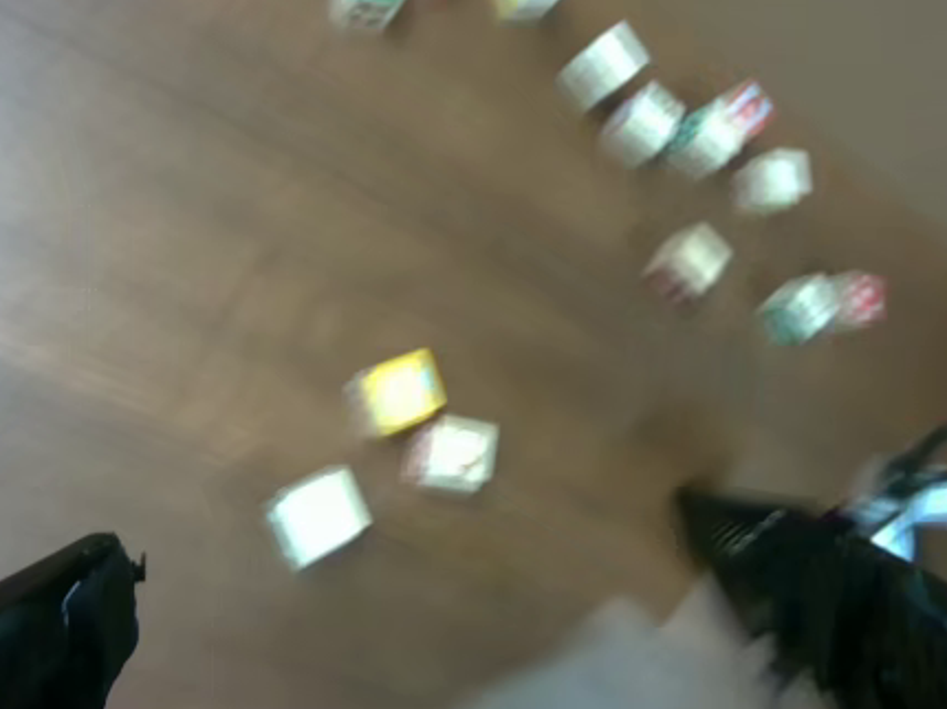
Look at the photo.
Q1. The yellow cube at pixel (397, 388) — left of the gripper or not?
A1. Yep.

Q2. fingertips to the yellow cube at pixel (397, 388), forward component along the gripper's pointing direction only? Measure in mm.
A2. About 220 mm.

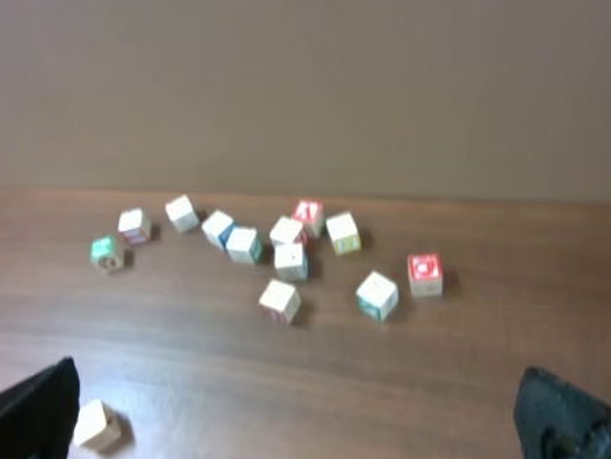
Q3. The baseball cube at pixel (378, 291) — left of the gripper or not?
A3. Nope.

Q4. fingertips to the baseball cube at pixel (378, 291), forward component along the gripper's pointing direction only? Measure in mm.
A4. About 304 mm.

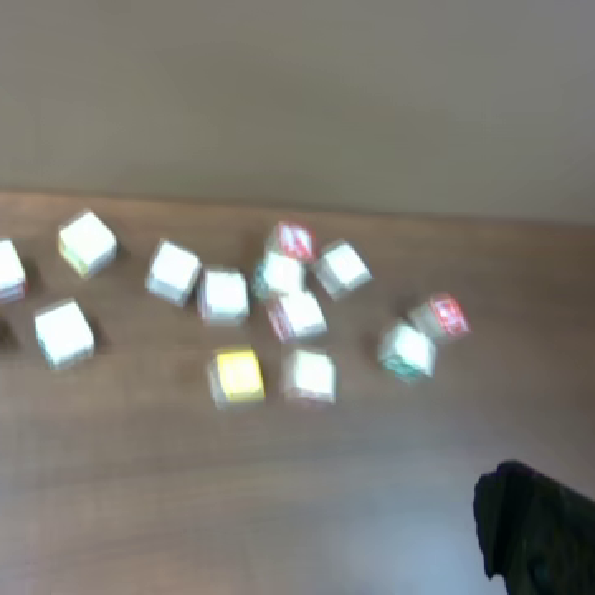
Q5. The baseball cube at pixel (88, 242) — left of the gripper or not?
A5. Yep.

Q6. fingertips to the yellow cube at pixel (233, 374), forward component along the gripper's pointing direction only? Measure in mm.
A6. About 254 mm.

